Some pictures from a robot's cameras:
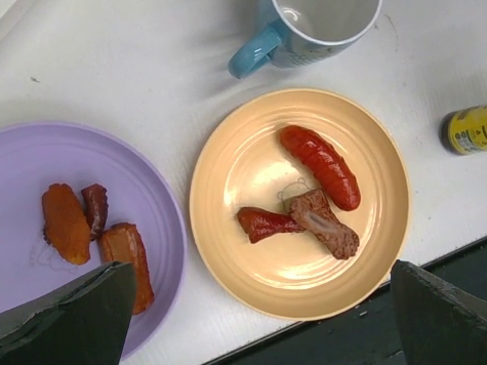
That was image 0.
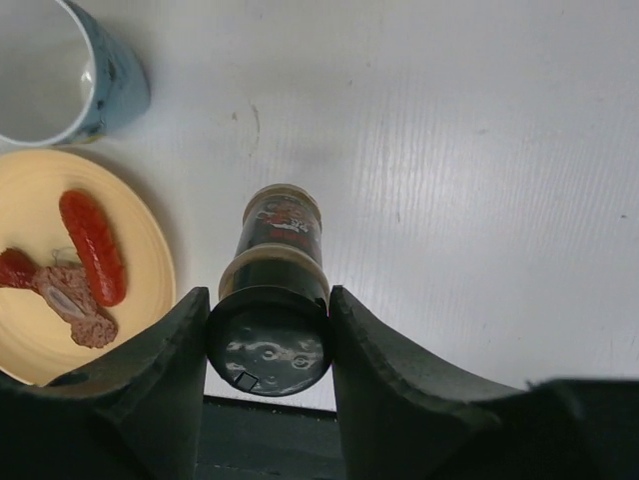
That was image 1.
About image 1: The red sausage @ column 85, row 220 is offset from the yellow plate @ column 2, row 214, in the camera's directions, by 8.0cm to the right, 0.6cm down and 2.8cm back.
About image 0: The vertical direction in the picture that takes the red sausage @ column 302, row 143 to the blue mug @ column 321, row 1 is up.
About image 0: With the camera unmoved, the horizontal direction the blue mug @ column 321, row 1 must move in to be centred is left.
